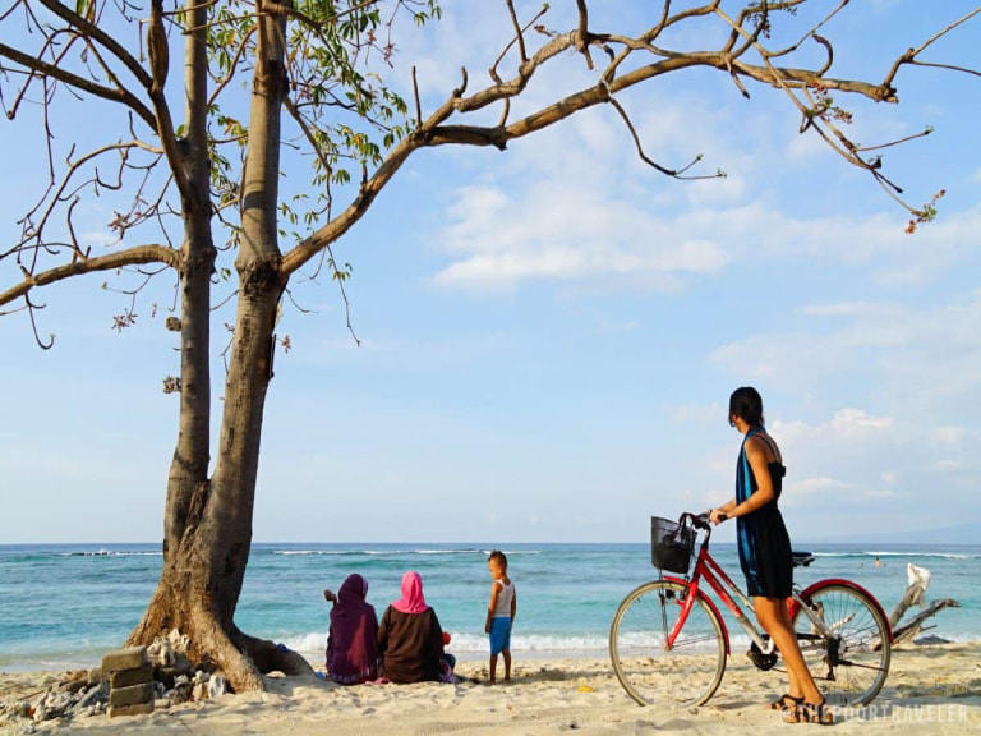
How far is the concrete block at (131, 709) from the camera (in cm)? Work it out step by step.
Edges: (107, 712), (154, 706)
Physical size ~ 28.3 cm
Apparent size = sqrt((154 - 107)**2 + (712 - 706)**2) = 47 px
Focal length ~ 770 px
Distance = focal length * physical size / apparent size = 770 * 28.3 / 47 = 463.6 cm
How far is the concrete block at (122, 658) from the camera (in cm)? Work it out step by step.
Edges: (101, 663), (148, 655)
Physical size ~ 29.4 cm
Apparent size = sqrt((148 - 101)**2 + (663 - 655)**2) = 48 px
Distance = focal length * physical size / apparent size = 770 * 29.4 / 48 = 471.6 cm
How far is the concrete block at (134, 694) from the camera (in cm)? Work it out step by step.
Edges: (109, 699), (154, 691)
Physical size ~ 28.2 cm
Apparent size = sqrt((154 - 109)**2 + (699 - 691)**2) = 46 px
Distance = focal length * physical size / apparent size = 770 * 28.2 / 46 = 472.0 cm
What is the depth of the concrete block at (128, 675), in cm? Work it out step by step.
Edges: (109, 683), (153, 671)
Physical size ~ 28.0 cm
Apparent size = sqrt((153 - 109)**2 + (683 - 671)**2) = 46 px
Distance = focal length * physical size / apparent size = 770 * 28.0 / 46 = 468.7 cm
